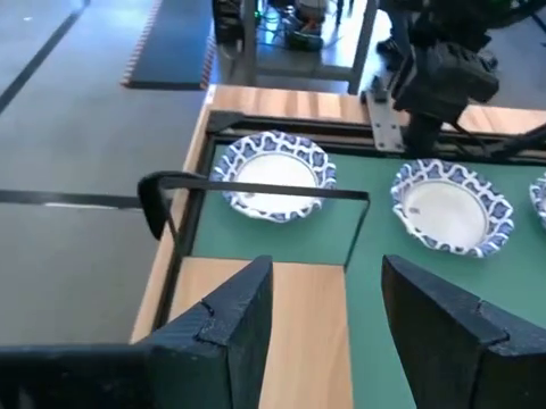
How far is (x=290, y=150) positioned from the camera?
65.1 cm

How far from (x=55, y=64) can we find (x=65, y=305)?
1767 mm

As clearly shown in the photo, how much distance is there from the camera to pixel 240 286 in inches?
3.26

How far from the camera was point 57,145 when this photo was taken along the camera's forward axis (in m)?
1.89

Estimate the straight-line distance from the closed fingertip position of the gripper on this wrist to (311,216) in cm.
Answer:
46.2

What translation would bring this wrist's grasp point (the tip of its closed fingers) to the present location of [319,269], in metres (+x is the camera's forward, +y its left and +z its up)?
(0.343, -0.041, -0.060)

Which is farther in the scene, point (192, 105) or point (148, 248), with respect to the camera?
point (192, 105)

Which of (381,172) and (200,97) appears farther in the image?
(200,97)

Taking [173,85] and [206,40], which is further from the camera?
[206,40]

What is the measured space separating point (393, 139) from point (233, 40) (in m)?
2.42

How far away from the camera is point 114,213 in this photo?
5.303 ft

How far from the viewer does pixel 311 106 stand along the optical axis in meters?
0.76

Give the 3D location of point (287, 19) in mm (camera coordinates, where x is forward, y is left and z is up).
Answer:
(2640, -105, 1325)

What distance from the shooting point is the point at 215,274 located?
1.463ft

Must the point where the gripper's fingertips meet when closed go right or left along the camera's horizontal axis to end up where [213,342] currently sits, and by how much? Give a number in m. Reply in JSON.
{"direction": "left", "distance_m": 0.026}

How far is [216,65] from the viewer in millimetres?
2620

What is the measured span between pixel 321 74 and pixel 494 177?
71.68 inches

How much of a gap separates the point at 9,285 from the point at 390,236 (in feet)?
4.67

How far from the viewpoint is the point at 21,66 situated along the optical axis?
7.766 feet

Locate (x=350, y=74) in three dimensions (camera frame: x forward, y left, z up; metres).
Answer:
(2.190, -0.470, 0.781)

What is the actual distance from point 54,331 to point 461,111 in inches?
54.11

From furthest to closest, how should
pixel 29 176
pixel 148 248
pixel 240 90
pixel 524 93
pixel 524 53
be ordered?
1. pixel 524 53
2. pixel 524 93
3. pixel 29 176
4. pixel 148 248
5. pixel 240 90

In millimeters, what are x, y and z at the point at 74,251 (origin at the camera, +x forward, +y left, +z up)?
(1479, 775, -185)

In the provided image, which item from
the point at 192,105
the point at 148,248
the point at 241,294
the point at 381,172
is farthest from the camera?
the point at 192,105

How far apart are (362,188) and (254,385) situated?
1.843 ft

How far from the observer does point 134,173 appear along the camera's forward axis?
5.853 ft

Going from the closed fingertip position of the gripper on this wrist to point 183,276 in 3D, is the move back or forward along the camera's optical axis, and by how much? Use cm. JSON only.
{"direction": "forward", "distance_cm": 33.6}
